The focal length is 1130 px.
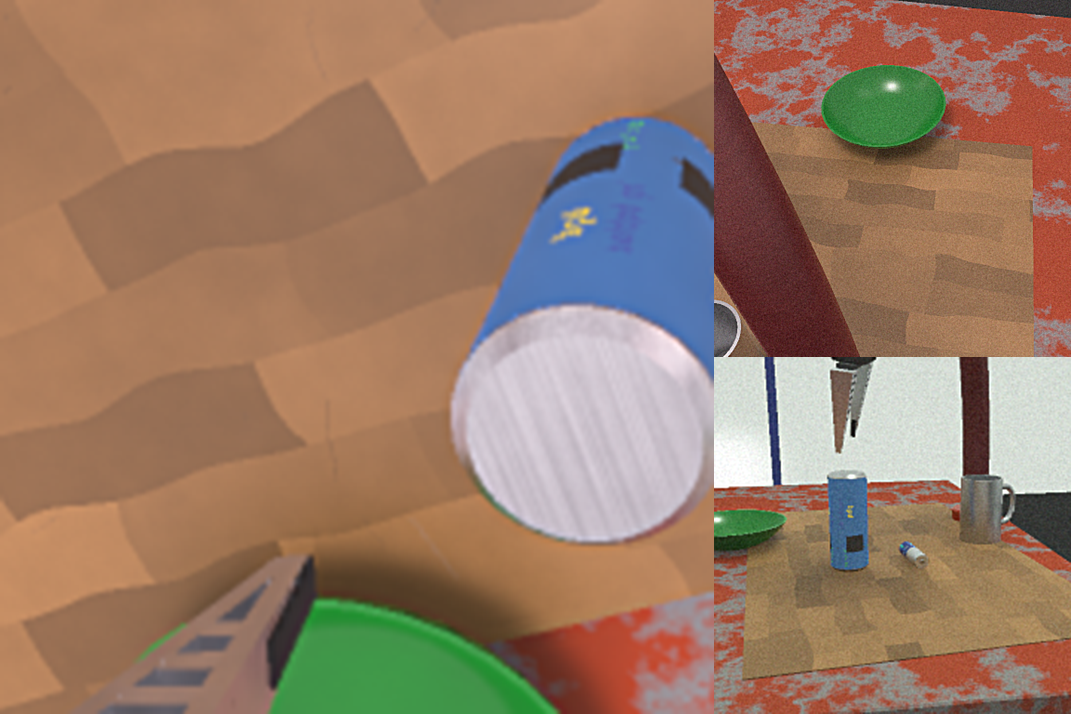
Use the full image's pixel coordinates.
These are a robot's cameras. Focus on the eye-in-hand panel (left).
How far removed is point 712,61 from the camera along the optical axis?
0.30m

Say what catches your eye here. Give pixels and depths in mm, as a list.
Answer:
- can (606,343): 201 mm

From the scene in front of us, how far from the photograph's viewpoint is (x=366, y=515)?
0.41 m

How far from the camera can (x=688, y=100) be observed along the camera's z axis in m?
0.30

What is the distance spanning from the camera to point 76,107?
0.37 meters

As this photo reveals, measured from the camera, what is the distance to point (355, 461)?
39.9 cm

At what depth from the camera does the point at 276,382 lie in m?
0.39

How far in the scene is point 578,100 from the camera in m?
0.32

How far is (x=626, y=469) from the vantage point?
8.35 inches
